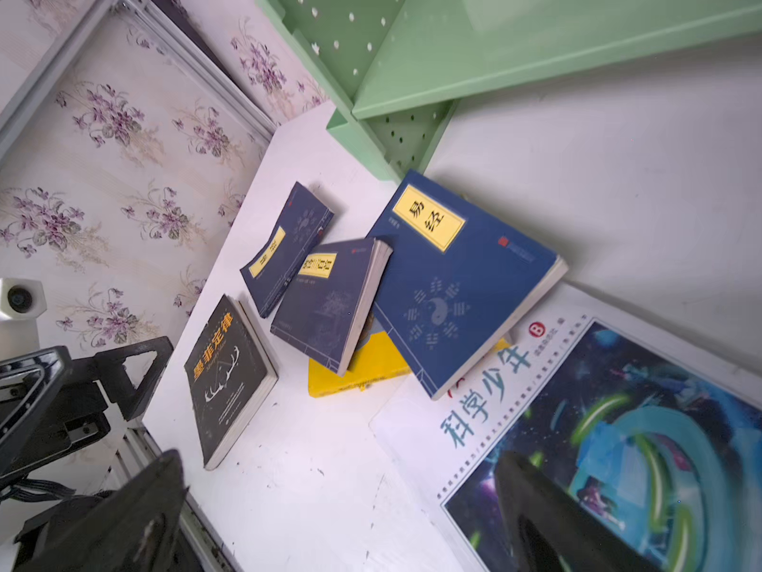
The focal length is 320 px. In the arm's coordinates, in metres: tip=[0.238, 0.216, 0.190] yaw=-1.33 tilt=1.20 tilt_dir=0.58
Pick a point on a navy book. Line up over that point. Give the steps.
Navy book: at (468, 275)
Going straight down, the gripper lands at: (519, 494)
Offset right in the image ≈ 0.014 m (measured in the arm's xy plane; from this camera angle, the point appears left of the landing spot)
Offset up in the image ≈ 0.143 m
Image right, in the arm's axes = (cos(yaw), sin(yaw)) = (cos(-1.33), sin(-1.33)) = (0.238, -0.971)
Image up, in the arm's axes = (-sin(yaw), cos(yaw)) = (0.971, 0.238)
Move = offset right × image right + offset up × image up = 0.014 × (0.238, -0.971) + 0.143 × (0.971, 0.238) = (0.142, 0.020) m
Target = tip + move = (0.238, 0.216) + (0.142, 0.020) = (0.380, 0.236) m
Length of the move = √(0.142² + 0.020²) = 0.143 m
Lined up before the move (within 0.02 m)? 0.143 ≥ 0.02, so no
